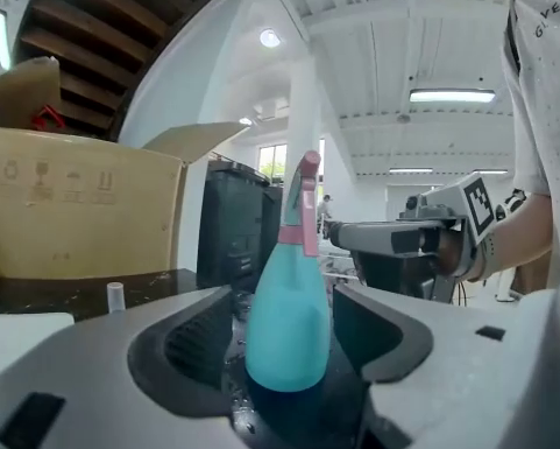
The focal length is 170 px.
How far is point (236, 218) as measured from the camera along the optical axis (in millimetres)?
1023

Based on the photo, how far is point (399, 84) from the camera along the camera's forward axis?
153.8cm

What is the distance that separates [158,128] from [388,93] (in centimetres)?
269.6

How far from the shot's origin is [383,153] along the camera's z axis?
344.5 centimetres

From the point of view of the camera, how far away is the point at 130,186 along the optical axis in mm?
281

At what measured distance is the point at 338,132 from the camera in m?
2.71

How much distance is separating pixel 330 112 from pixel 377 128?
1.07 metres

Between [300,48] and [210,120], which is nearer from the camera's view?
[210,120]

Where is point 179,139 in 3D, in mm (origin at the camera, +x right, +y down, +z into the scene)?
(-370, -303, 546)

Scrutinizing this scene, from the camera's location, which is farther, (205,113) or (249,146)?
(249,146)

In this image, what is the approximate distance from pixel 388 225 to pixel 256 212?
1106 mm

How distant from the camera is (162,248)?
0.38 meters

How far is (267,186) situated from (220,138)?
2.863 ft

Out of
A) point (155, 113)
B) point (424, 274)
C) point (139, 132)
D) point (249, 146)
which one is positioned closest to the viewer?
point (424, 274)

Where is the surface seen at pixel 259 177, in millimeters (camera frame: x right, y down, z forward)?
(-142, -313, 1147)

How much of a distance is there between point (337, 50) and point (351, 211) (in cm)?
333.9

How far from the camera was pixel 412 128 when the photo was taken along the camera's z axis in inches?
93.11

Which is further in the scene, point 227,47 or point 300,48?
point 300,48

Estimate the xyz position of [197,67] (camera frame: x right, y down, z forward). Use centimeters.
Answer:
(-47.7, -87.3, 70.5)

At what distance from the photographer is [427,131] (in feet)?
7.49

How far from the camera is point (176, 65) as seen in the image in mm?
870

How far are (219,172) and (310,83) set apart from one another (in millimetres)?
1211

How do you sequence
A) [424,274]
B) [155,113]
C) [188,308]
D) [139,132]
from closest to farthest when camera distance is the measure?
[188,308]
[424,274]
[155,113]
[139,132]
